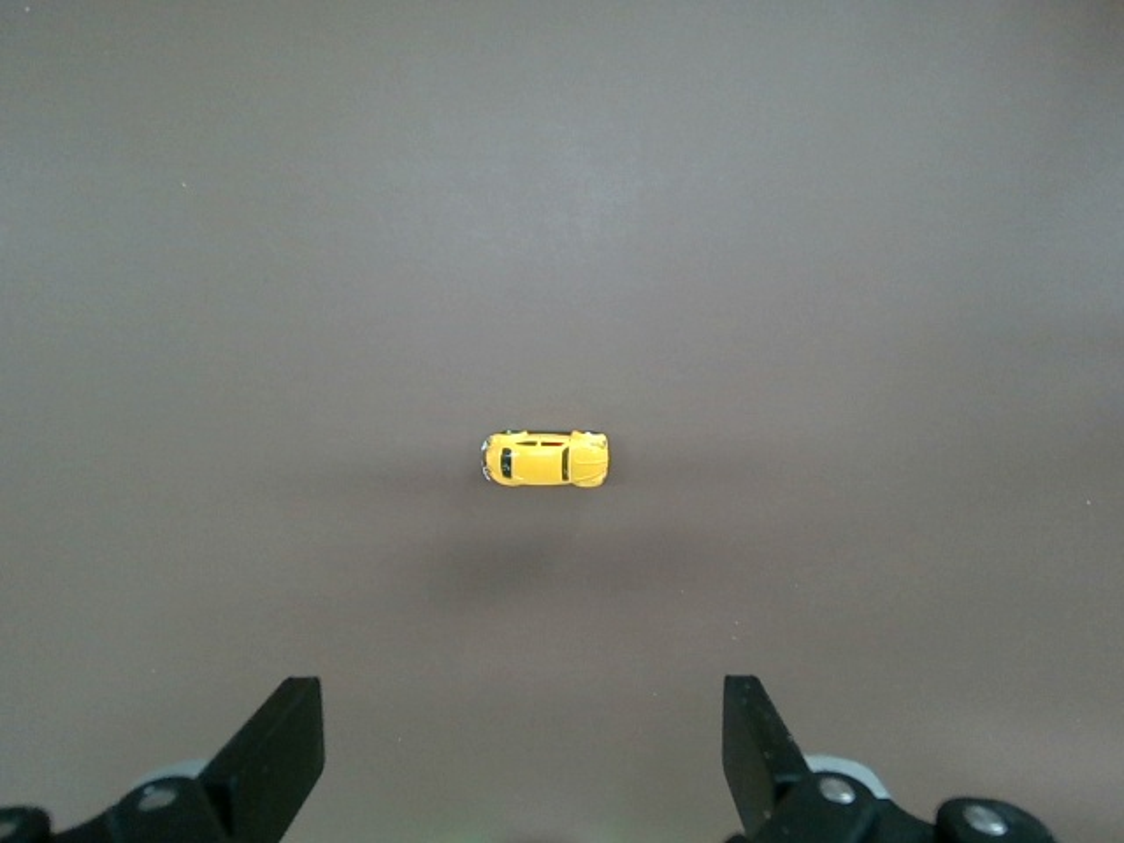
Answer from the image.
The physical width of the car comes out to 0.045 m.
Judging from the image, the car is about 0.108 m long.
